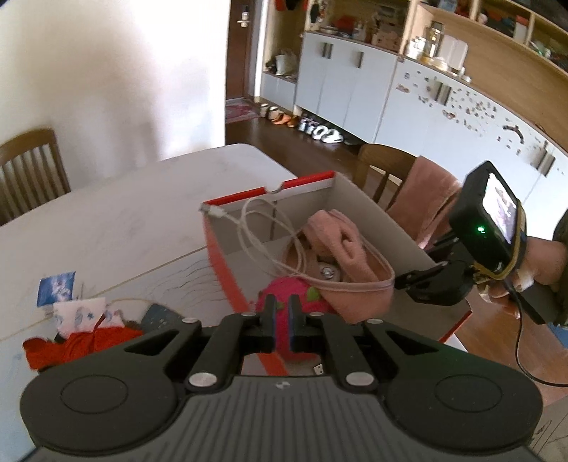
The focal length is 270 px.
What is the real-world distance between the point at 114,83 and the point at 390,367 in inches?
48.70

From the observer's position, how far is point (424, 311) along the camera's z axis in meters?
0.292

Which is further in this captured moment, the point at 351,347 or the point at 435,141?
the point at 435,141

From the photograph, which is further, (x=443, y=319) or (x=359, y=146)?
(x=359, y=146)

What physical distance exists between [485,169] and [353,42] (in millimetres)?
2082

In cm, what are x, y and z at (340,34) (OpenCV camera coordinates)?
(51.4, -176.4, 189.1)

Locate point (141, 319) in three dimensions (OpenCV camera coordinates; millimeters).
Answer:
(-183, 113, 296)

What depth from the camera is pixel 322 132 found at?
2.291 metres

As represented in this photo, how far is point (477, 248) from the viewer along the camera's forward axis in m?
0.174

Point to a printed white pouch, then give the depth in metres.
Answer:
(78, 313), 0.240 metres

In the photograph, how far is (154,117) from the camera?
1.048 meters

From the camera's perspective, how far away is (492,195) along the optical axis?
0.173m

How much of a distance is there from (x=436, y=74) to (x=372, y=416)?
1909 millimetres

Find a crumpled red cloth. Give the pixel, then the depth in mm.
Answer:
(81,342), 212 mm

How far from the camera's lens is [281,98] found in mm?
2605

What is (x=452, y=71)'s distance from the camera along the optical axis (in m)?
1.382

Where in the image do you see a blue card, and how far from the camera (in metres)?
[56,288], 0.267 metres

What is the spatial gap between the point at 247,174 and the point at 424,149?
1576mm

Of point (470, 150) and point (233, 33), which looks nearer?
point (470, 150)

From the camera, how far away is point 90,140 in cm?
89.4
